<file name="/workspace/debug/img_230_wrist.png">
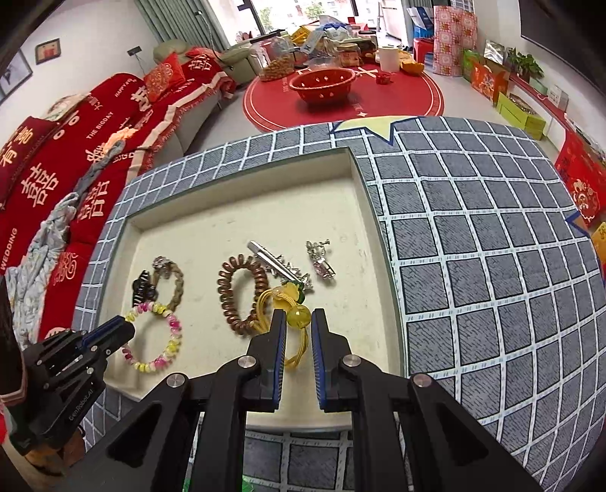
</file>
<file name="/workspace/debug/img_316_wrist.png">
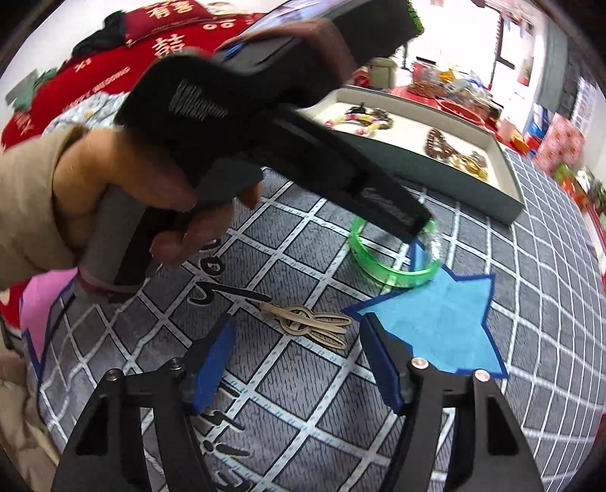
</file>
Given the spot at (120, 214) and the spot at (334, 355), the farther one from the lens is the spot at (334, 355).
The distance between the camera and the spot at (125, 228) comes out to eight centimetres.
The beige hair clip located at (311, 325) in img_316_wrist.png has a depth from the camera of fourteen centimetres.
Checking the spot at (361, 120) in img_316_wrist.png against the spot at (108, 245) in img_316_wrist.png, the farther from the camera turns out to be the spot at (361, 120) in img_316_wrist.png.
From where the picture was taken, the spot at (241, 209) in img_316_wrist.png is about twenty centimetres away.
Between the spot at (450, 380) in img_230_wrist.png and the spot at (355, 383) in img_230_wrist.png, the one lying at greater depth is the spot at (450, 380) in img_230_wrist.png.
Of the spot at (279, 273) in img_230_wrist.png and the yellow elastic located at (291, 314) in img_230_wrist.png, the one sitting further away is the spot at (279, 273) in img_230_wrist.png.
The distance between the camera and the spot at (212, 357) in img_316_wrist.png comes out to eight centimetres.
